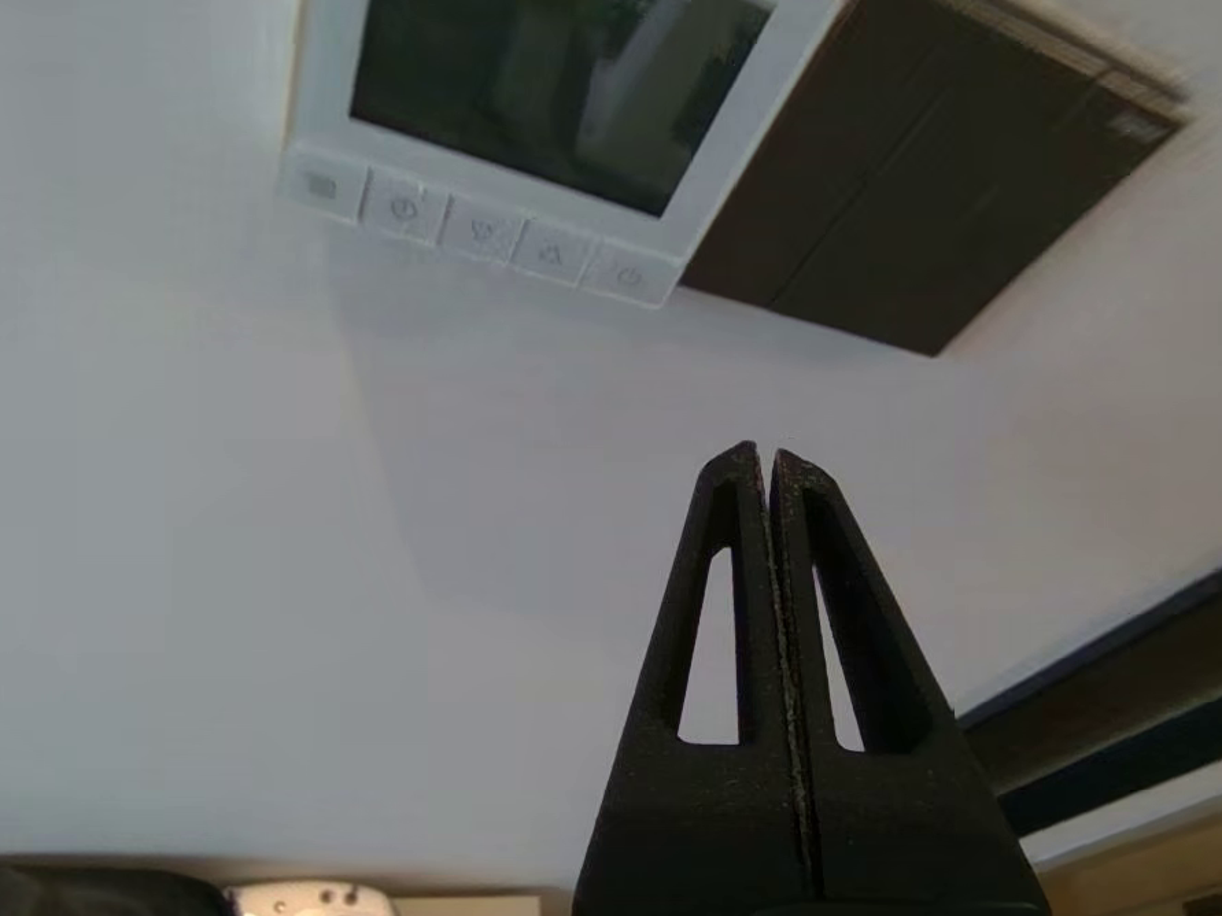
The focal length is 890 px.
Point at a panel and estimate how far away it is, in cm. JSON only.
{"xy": [335, 82], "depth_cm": 16.1}
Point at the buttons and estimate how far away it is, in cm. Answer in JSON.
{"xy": [477, 229], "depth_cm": 19.0}
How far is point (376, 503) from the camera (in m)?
0.296
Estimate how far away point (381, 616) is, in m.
0.355
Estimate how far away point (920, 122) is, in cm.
18.3
